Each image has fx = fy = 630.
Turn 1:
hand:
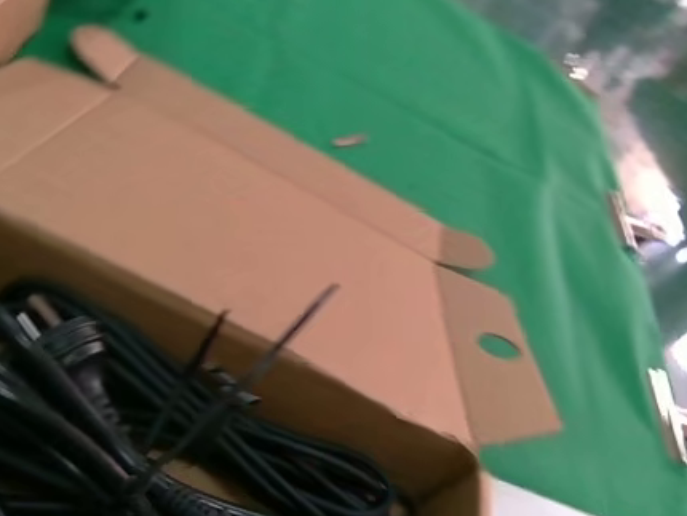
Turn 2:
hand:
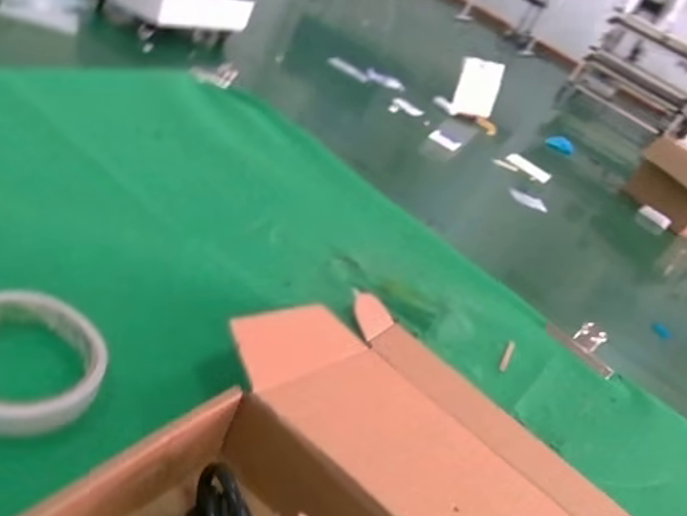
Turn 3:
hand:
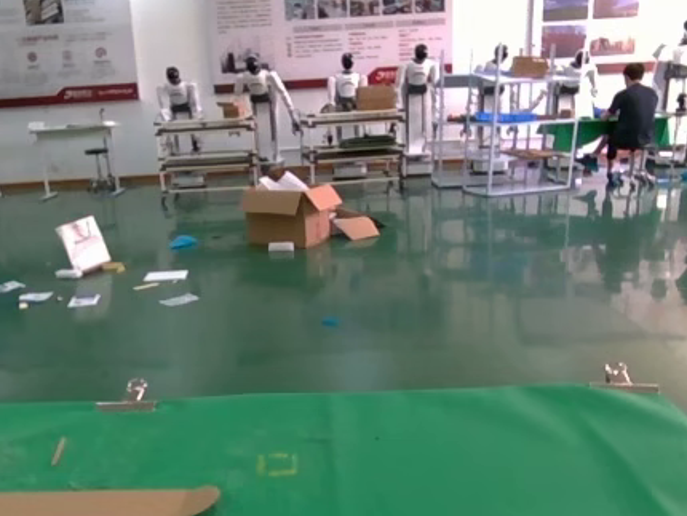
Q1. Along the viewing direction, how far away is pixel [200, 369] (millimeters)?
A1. Its depth is about 2756 millimetres.

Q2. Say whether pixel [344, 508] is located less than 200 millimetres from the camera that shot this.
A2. no

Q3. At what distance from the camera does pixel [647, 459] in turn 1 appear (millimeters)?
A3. 425 millimetres.

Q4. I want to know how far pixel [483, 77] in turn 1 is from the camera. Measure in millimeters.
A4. Maybe 661 millimetres.

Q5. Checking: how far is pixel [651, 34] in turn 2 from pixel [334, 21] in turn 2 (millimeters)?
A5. I get 2990 millimetres.

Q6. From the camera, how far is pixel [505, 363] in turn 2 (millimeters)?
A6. 552 millimetres or so.

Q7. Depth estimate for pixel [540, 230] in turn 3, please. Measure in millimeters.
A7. Estimated at 5220 millimetres.

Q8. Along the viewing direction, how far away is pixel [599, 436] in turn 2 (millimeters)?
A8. That's 524 millimetres.

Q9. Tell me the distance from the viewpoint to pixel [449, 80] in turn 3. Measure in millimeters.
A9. I'd estimate 7011 millimetres.

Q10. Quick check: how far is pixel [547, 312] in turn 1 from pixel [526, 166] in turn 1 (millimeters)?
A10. About 174 millimetres, straight-line.

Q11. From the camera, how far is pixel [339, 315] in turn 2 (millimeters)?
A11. Pixel [339, 315] in turn 2 sits about 503 millimetres away.

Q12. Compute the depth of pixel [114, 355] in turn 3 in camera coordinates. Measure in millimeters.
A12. The depth is 2910 millimetres.

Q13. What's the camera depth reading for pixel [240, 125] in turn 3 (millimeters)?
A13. About 6553 millimetres.

